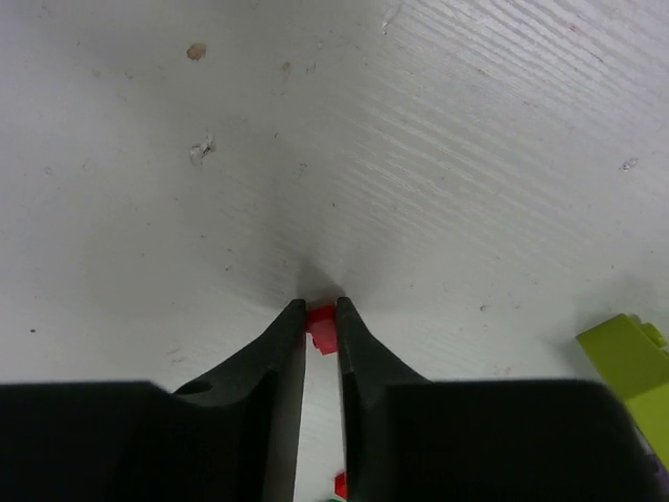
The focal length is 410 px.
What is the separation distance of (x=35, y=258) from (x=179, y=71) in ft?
0.291

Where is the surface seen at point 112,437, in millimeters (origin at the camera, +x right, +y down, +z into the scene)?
(-17, 14, 31)

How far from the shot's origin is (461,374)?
166 millimetres

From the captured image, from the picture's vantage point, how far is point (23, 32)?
111 millimetres

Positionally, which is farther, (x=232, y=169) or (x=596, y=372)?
(x=596, y=372)

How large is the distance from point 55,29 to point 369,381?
12.2 centimetres

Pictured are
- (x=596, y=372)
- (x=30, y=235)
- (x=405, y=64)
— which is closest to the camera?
(x=405, y=64)

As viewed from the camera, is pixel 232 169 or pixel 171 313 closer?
pixel 232 169

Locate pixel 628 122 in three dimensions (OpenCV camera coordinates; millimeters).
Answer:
(84, -38, 117)

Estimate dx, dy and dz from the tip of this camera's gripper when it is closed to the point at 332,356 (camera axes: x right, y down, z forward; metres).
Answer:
(0.004, 0.021, 0.015)

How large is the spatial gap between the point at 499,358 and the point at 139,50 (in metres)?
0.160

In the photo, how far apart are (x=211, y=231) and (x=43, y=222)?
58 mm

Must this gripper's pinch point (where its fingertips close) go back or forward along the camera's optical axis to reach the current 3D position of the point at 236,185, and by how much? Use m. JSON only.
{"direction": "back", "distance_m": 0.019}

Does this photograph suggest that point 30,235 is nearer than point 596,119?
No

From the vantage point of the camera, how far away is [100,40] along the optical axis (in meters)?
0.111

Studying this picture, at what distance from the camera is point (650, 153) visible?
12.1 centimetres

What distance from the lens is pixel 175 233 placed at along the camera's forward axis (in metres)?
0.139

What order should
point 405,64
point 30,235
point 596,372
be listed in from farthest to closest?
point 596,372 > point 30,235 > point 405,64

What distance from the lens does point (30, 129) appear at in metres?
0.123

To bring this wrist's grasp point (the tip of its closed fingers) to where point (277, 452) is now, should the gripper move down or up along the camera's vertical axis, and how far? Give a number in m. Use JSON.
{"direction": "down", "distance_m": 0.018}

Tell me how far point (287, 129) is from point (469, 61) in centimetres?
5.4

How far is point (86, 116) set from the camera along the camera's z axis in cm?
12.1

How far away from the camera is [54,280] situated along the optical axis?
150mm

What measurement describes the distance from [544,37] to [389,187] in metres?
0.057

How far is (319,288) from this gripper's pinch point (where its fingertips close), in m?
0.007

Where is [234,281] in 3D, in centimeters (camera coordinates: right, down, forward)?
(-3.6, 1.0, 14.8)

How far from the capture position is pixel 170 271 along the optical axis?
14.7 cm
